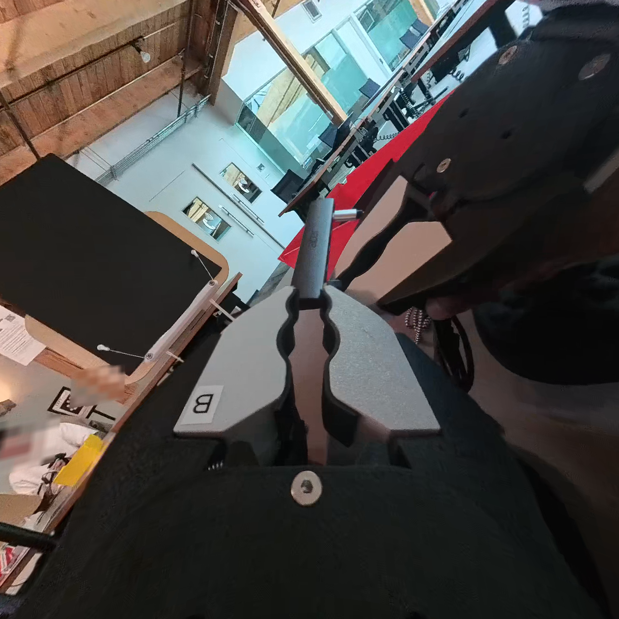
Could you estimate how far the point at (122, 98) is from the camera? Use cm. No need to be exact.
376 cm
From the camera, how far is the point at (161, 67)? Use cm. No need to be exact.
410 cm
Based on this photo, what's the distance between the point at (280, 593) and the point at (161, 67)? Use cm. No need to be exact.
607 cm
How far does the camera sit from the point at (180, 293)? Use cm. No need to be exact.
56 cm
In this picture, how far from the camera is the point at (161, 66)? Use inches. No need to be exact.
161 in
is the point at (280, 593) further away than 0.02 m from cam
Yes
